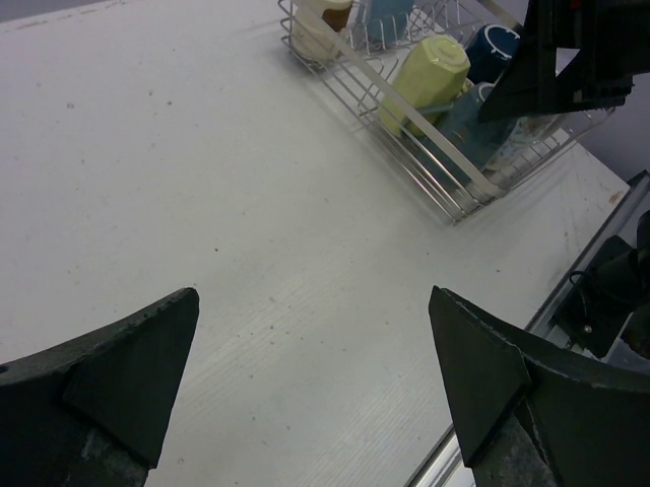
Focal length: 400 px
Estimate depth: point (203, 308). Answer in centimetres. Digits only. 38.3
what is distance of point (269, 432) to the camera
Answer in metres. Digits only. 0.347
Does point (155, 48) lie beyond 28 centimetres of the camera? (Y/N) Y
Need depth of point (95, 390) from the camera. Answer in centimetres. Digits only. 8.7
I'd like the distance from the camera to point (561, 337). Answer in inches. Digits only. 18.4
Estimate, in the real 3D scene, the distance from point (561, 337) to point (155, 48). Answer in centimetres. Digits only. 63.6
